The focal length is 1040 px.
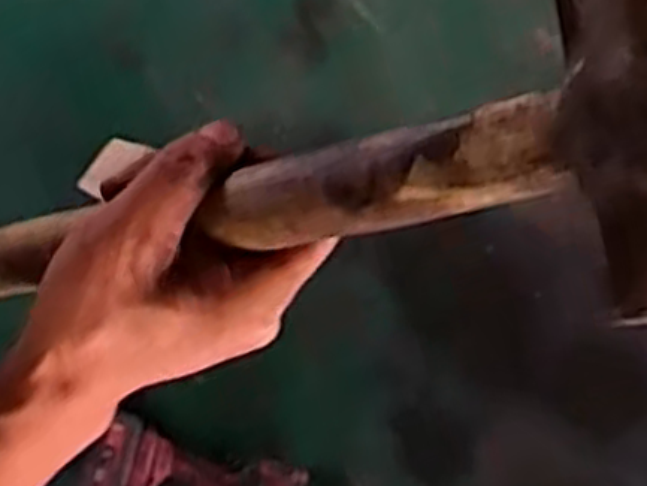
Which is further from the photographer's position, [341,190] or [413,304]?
[413,304]

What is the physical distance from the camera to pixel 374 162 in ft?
1.105

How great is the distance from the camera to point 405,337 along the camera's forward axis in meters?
1.346

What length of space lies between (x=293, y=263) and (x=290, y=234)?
2.2 cm

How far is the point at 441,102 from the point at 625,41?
4.151 feet

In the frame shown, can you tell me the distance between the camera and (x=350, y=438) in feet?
4.180

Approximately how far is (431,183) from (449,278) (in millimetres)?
1045

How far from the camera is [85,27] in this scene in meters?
1.414

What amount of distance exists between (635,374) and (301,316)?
1.435 ft

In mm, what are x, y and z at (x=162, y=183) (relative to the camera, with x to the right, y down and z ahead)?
(-58, -21, 371)

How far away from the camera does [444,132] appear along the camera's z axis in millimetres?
324

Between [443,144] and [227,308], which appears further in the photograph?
[227,308]

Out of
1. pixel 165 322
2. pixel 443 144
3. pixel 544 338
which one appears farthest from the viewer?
pixel 544 338

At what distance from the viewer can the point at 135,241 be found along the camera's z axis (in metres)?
0.366

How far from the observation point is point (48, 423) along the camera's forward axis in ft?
1.287

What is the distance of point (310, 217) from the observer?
354mm

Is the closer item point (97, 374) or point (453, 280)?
point (97, 374)

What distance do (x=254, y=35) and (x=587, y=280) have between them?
0.571 meters

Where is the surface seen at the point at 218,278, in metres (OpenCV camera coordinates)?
(-0.038, 0.013, 0.377)

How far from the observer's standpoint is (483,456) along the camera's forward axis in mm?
1401

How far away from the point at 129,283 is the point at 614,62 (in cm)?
18.0

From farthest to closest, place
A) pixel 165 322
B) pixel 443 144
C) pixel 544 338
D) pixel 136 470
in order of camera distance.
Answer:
pixel 544 338 → pixel 136 470 → pixel 165 322 → pixel 443 144

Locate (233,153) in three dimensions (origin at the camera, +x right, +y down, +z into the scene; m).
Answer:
(-0.034, -0.034, 0.388)
